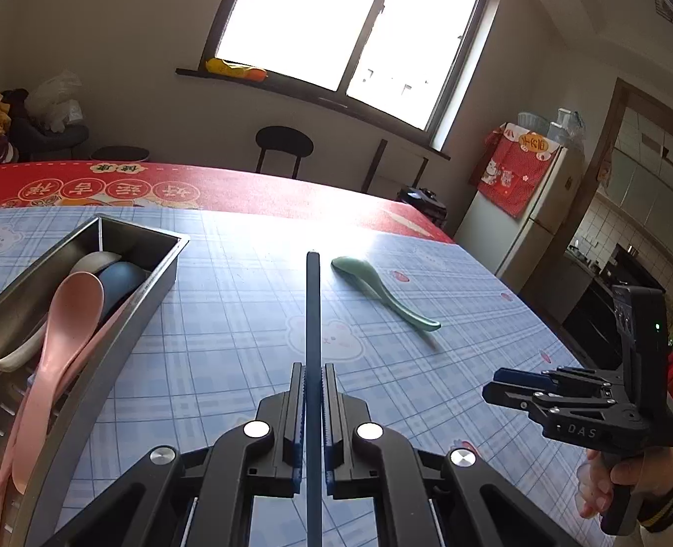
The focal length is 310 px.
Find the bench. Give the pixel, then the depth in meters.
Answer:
[224,339], 0.203 meters

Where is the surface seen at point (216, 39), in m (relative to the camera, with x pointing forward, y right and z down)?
(0.908, -0.462, -0.980)

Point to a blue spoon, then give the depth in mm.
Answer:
(123,280), 186 mm

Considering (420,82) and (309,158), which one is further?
(420,82)

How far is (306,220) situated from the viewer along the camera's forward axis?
445 mm

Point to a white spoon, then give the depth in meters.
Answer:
(91, 263), 0.173 meters

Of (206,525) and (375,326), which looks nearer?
(206,525)

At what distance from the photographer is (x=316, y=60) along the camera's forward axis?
3.937ft

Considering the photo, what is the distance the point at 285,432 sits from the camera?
0.076 meters

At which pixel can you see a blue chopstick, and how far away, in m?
[313, 310], 0.118 m

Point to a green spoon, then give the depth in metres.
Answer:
[360, 269], 0.339 metres

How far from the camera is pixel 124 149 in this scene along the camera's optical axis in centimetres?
87.1

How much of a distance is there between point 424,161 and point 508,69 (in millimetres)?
979

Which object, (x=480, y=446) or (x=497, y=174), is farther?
(x=497, y=174)

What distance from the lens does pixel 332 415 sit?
86mm

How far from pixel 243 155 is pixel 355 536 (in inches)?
51.78

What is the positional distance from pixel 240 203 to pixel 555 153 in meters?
1.773

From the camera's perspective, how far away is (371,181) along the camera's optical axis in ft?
5.243

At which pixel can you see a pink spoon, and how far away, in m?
[61, 329], 0.124 m

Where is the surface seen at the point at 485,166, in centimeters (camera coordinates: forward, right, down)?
(175.6, 98.7, -71.1)

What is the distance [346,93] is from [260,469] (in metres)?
1.615

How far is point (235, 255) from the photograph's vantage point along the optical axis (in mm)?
299

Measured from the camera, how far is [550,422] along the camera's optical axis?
0.137 m
